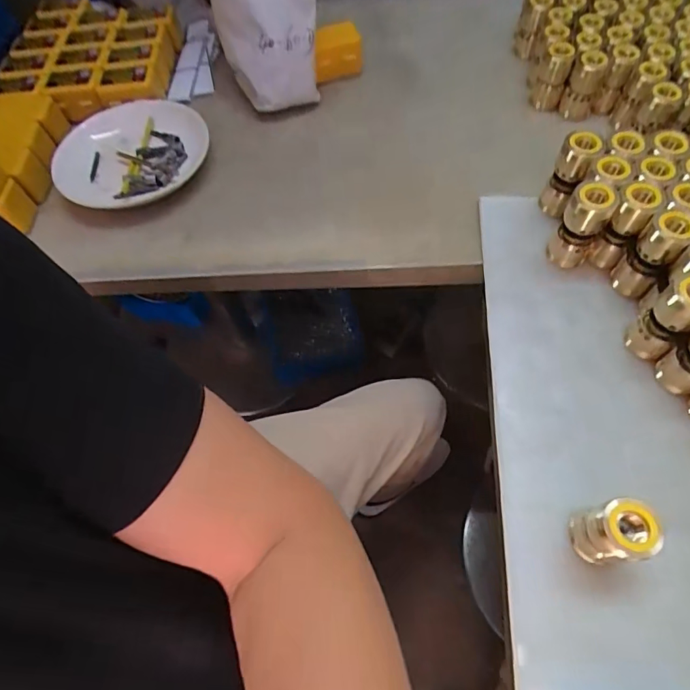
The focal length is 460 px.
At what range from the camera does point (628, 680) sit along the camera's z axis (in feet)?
1.12

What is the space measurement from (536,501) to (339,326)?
2.810 feet

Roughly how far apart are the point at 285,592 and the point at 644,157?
0.51 metres

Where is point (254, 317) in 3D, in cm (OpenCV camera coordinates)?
(-24.8, -7.5, 126.0)

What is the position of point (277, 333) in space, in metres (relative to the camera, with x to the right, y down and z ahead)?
(-0.180, -0.030, 1.227)

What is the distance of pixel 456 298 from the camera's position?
119.3 cm

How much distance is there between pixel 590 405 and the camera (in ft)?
1.44

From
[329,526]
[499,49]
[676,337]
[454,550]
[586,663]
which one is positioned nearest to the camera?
[329,526]

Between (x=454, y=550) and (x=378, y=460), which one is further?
(x=454, y=550)

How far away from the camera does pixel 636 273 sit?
47.0 cm

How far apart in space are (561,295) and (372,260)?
206 mm

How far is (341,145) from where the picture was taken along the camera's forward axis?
671mm

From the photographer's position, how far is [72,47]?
685 millimetres

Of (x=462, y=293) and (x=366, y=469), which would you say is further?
(x=462, y=293)

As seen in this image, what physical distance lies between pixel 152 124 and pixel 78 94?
0.11m

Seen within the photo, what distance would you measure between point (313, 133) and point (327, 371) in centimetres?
70.1

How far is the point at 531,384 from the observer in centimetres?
44.8

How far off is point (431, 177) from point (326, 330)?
608 millimetres

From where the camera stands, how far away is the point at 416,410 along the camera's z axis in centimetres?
62.1

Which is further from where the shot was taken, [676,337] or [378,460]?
[378,460]

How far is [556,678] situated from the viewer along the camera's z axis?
345 millimetres

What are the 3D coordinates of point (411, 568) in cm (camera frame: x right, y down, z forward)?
(14.6, 49.2, 101.6)

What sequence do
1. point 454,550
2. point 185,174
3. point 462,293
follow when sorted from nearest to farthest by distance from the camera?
point 185,174, point 454,550, point 462,293
